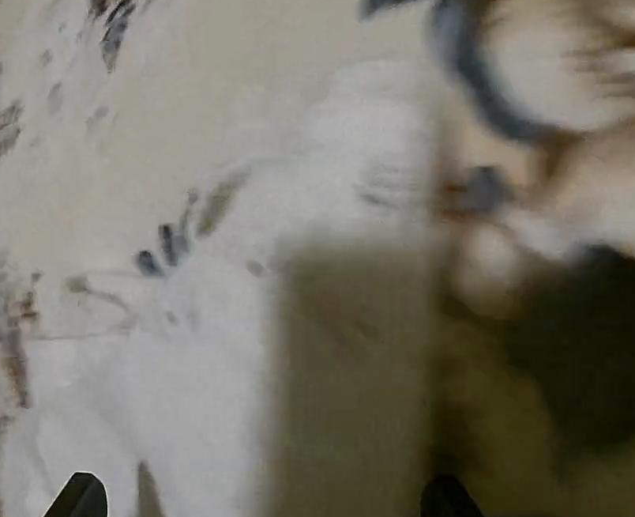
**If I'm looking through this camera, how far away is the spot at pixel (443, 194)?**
0.117 meters from the camera.

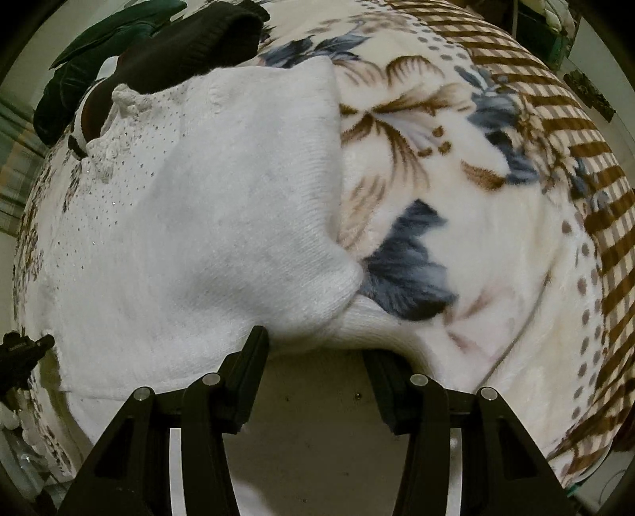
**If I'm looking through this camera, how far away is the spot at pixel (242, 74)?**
0.139 meters from the camera.

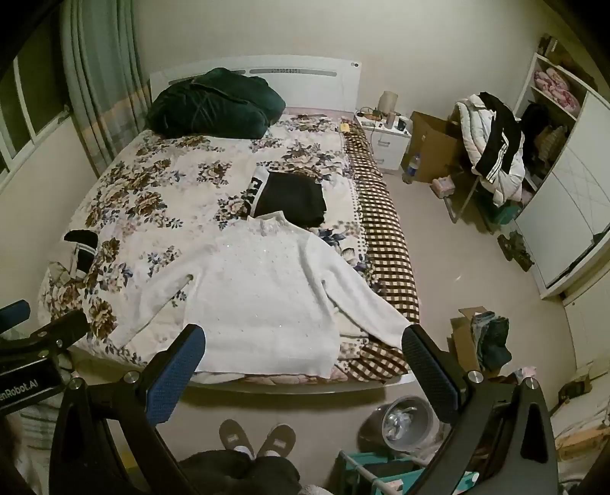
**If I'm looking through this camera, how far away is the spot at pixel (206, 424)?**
0.796 meters from the camera.

